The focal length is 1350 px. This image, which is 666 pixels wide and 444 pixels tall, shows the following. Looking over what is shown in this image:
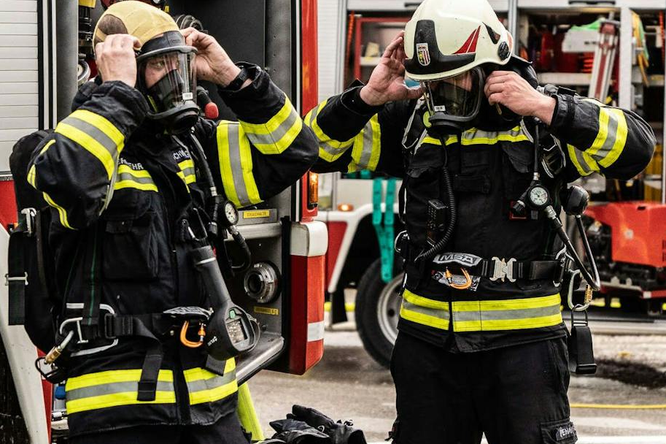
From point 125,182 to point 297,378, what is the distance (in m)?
5.49

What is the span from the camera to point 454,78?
12.4 feet

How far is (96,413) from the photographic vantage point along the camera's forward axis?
3201 mm

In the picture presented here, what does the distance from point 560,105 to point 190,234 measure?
1094 mm

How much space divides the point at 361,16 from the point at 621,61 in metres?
1.67

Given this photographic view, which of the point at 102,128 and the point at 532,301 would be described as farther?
the point at 532,301

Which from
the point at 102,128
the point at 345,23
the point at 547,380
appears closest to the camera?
the point at 102,128

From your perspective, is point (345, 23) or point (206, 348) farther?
point (345, 23)

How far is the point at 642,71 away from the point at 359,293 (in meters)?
2.25

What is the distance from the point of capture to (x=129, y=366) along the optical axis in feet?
10.6

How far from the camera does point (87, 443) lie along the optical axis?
3.22 metres

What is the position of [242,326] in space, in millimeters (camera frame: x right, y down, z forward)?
(-220, 253, 3307)

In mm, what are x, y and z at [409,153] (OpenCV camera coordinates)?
(229, -204, 4034)

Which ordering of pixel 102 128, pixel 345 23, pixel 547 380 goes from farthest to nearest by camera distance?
pixel 345 23 → pixel 547 380 → pixel 102 128

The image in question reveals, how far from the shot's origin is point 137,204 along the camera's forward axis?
322cm

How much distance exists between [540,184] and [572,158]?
6.1 inches

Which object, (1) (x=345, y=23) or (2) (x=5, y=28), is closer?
(2) (x=5, y=28)

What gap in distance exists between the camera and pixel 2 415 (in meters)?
3.82

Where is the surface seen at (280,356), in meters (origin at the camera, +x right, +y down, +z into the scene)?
(-0.17, 0.44, 4.50)

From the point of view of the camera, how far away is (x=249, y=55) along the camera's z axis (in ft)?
14.7

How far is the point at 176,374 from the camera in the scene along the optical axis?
3.26 m

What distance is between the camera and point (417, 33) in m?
3.79

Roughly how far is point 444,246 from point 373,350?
4701 millimetres
